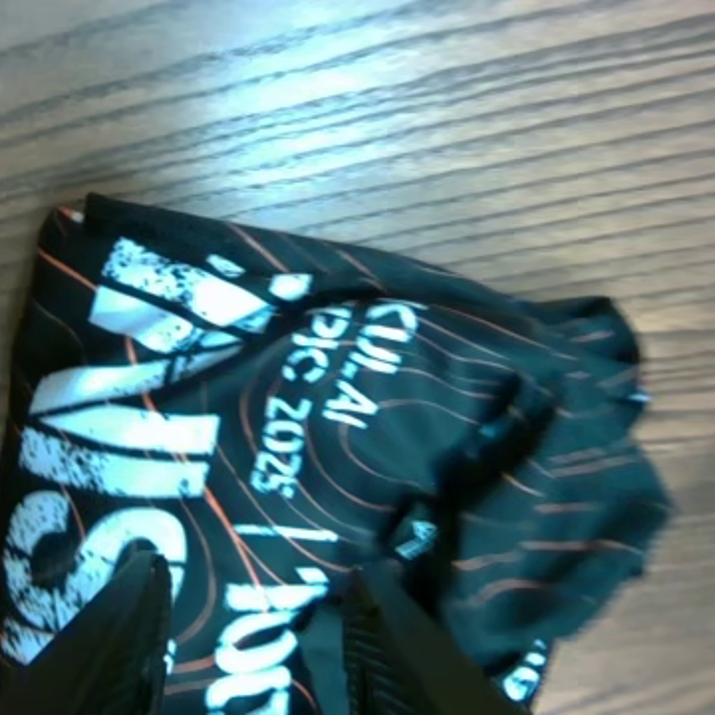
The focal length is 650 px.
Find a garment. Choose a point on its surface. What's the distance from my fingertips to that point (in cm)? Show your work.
Where the fingertips would meet: at (255, 587), depth ≈ 9.5 cm
Garment: at (302, 410), depth ≈ 18.4 cm
Forward = object depth − fingertip depth = 18.4 − 9.5 = 8.9 cm
Right of the fingertips ≈ 1.2 cm
Down from the fingertips ≈ -1.9 cm
Straight-line distance = √(forward² + right² + down²) = √(8.9² + 1.2² + (-1.9)²) = 9.2 cm
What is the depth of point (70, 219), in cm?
17.7
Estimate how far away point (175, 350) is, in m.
0.177
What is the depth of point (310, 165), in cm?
19.1
